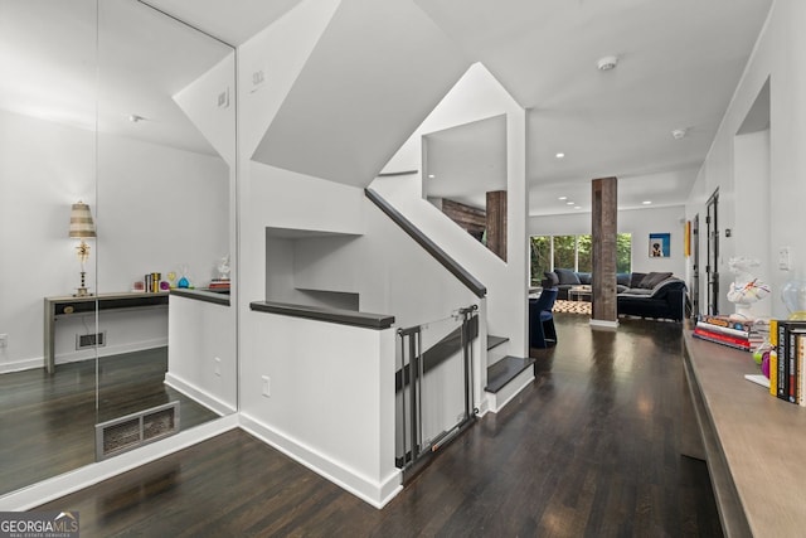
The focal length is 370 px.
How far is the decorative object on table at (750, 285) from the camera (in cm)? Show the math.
Edges: (748, 257), (748, 320)
Actual size ~ 34.4 cm
Size in the image = 320 - 257 = 63 px
Depth = focal length * actual size / size in the image = 370 * 34.4 / 63 = 202.0 cm
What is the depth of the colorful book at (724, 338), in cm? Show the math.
Edges: (693, 330), (749, 345)
Actual size ~ 30.6 cm
Size in the image = sqrt((749 - 693)**2 + (345 - 330)**2) = 58 px
Depth = focal length * actual size / size in the image = 370 * 30.6 / 58 = 195.2 cm
